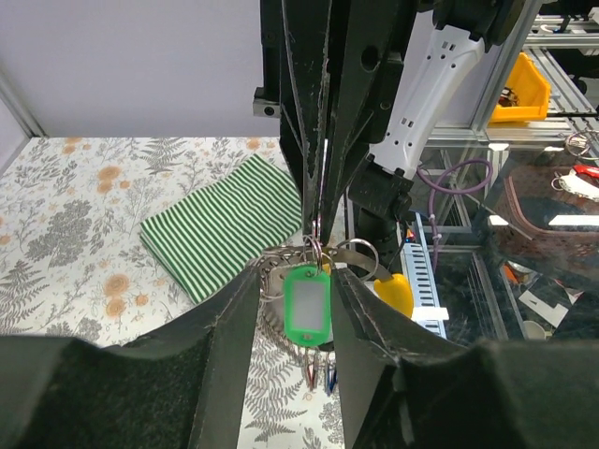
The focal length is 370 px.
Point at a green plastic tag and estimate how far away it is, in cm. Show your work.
Position in the image: (306, 289)
Opposite edges: (307, 266), (307, 345)
Size in pixels = 345 − 266 = 79 px
Actual size ≈ 3.7 cm
Distance = focal length × actual size / size in pixels = 370 × 3.7 / 79 = 17.3 cm
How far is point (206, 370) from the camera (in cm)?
6.8
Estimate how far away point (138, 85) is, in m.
0.774
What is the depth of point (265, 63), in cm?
19.6
